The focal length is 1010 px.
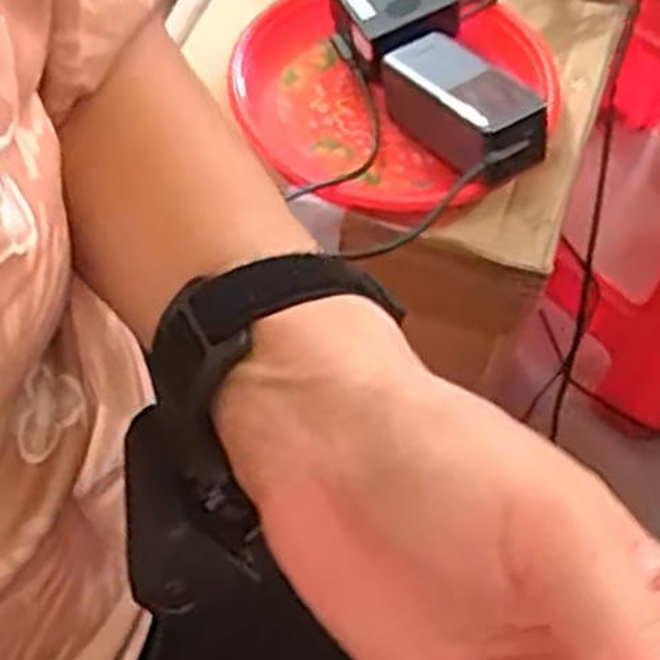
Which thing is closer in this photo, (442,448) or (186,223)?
(442,448)

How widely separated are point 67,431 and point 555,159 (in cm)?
51.7

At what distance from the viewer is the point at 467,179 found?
702 millimetres

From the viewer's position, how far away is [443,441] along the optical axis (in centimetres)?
20.7

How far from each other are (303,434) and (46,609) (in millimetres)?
137

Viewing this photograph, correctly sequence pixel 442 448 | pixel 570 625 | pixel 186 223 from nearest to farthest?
pixel 570 625, pixel 442 448, pixel 186 223

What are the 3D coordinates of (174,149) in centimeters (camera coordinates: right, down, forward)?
(-4.6, -5.2, 30.6)

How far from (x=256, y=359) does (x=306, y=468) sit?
3.6cm

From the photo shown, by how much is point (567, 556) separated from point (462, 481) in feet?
0.085

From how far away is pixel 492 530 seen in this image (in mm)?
196

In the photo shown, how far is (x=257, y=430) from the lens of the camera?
0.794 feet

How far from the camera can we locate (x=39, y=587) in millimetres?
311

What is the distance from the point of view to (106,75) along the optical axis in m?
0.322

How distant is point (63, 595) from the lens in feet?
1.046

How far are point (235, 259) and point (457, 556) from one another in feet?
0.361

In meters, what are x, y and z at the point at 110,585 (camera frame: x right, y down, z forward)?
(-0.076, 0.089, 0.337)

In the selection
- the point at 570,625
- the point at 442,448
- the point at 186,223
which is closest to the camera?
the point at 570,625

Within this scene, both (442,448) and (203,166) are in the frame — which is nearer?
(442,448)

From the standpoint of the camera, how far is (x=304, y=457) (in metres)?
0.227

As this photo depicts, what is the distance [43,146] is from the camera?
29.8 centimetres

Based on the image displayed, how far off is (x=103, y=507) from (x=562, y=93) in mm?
573

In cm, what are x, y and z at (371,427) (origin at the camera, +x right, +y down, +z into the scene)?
(0.9, 2.1, 21.6)
